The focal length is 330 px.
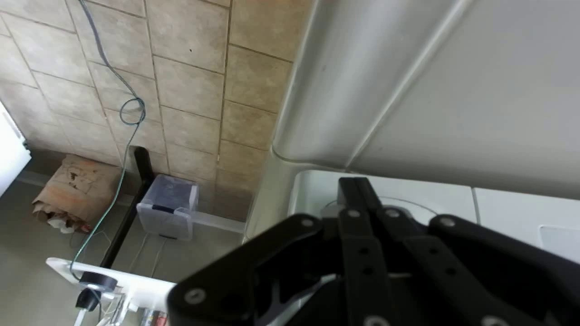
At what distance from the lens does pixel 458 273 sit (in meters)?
0.087

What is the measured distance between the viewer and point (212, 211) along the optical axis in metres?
2.542

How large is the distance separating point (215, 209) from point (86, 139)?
0.963 meters

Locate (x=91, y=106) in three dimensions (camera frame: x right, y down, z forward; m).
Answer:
(-1.051, -0.302, 1.738)

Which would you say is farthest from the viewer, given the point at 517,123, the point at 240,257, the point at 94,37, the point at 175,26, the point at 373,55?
the point at 94,37

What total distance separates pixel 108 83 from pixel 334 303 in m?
1.785

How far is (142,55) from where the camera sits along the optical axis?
4.603ft

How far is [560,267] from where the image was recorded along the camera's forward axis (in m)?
0.096

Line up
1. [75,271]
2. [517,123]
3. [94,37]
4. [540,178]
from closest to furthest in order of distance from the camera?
[517,123] → [540,178] → [94,37] → [75,271]

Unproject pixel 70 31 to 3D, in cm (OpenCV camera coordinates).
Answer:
(-90.6, -54.4, 136.1)

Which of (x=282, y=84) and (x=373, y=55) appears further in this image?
(x=282, y=84)

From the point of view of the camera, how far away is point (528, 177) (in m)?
0.203

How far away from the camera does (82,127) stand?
74.97 inches

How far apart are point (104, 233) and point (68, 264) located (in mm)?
749

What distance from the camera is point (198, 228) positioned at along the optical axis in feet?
8.386

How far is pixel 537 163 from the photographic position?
192 millimetres

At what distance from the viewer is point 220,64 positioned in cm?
137.3

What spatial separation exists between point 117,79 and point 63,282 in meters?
1.483

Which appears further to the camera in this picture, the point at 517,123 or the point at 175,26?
the point at 175,26

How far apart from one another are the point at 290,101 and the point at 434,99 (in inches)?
2.87

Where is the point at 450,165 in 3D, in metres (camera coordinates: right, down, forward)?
(0.097, 0.001, 0.204)

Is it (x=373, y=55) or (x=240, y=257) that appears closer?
(x=240, y=257)

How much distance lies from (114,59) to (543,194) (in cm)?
161.3
